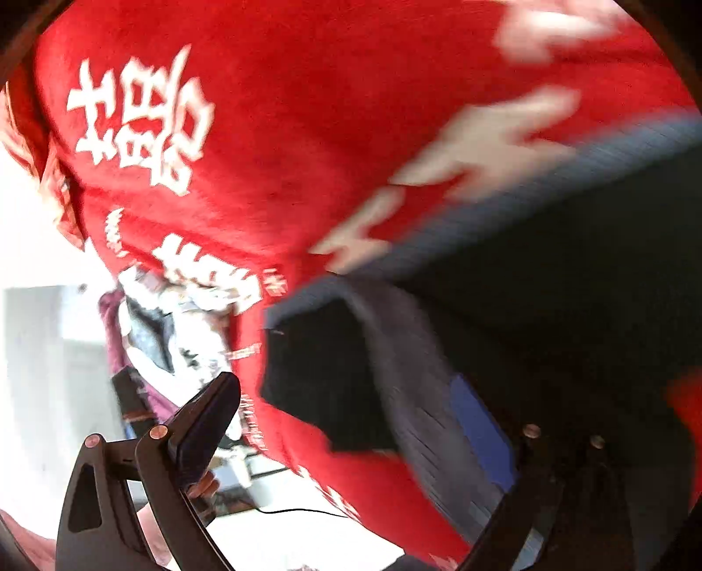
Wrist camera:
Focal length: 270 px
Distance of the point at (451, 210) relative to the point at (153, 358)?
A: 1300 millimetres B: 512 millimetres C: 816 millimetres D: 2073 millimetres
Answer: C
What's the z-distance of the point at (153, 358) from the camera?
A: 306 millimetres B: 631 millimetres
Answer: B
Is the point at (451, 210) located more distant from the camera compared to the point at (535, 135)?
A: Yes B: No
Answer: A
